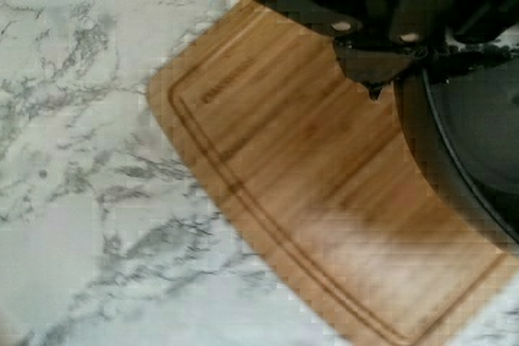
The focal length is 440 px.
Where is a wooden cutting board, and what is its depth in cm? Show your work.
Position in the image: (291, 147)
Opposite edges: (207, 33), (458, 328)
Size in pixels = √((458 − 207)² + (328 − 33)²) = 387 px
Actual size ≈ 28.9 cm
Distance = focal length × actual size / size in pixels = 440 × 28.9 / 387 = 32.9 cm
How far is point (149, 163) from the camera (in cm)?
34.4
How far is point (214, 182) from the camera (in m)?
0.326
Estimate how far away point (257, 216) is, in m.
0.325
